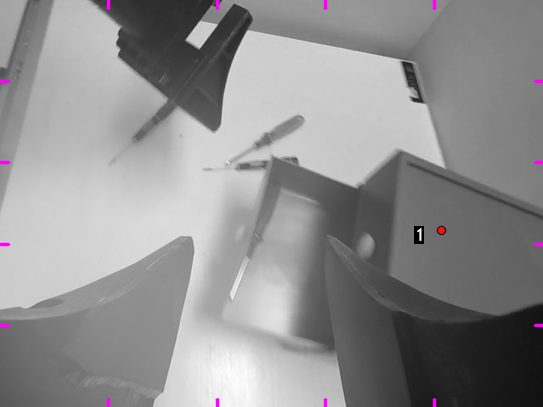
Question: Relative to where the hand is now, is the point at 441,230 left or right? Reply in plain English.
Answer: Right!

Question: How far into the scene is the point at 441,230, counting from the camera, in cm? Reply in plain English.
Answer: About 29.2 centimeters.

